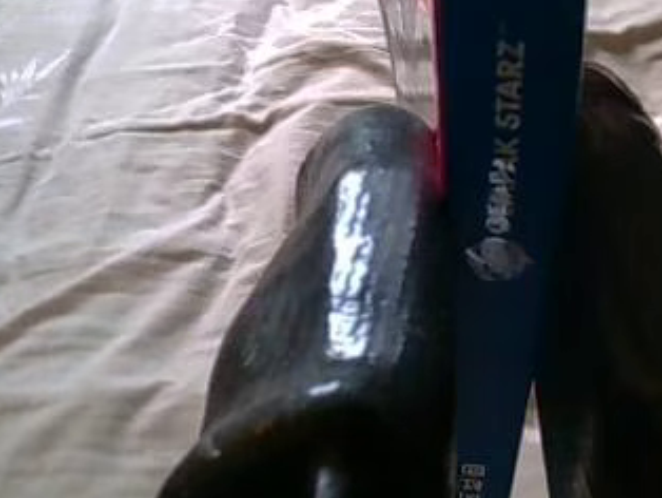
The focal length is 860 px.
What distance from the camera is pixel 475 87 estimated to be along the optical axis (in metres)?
0.061

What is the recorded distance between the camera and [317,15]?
0.707 m

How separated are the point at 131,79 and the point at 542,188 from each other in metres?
0.659

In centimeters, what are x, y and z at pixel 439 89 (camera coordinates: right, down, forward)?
(0.8, -1.2, 6.2)

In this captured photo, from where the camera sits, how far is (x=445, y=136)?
0.064m

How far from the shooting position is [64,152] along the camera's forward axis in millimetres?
640

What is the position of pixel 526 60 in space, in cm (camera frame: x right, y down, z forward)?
(1.4, -1.4, 6.0)

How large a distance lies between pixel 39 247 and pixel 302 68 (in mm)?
233

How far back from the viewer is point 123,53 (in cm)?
71.5

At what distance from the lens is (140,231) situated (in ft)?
1.872

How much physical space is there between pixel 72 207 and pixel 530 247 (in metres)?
0.562

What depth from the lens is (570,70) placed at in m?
0.060

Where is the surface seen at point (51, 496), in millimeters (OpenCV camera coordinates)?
(-139, 125, 449)

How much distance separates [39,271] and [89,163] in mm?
100

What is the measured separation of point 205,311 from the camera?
0.514m

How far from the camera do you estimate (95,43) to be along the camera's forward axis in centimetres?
73.1

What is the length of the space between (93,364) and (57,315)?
4.9 cm
